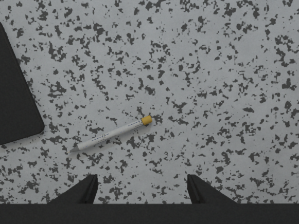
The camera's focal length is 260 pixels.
(1) depth check: the surface at (274, 196) vs the surface at (277, 35), which is farther
Solution: surface at (274, 196)
(2) Depth to the pen located at (112, 134), please. I need it in millimeters. Roughly is fine. Number only.
Solution: 348
(3) What's the distance from my viewpoint to the surface at (39, 106)? I need it in millimeters. Roughly is fine. Number only.
Solution: 347
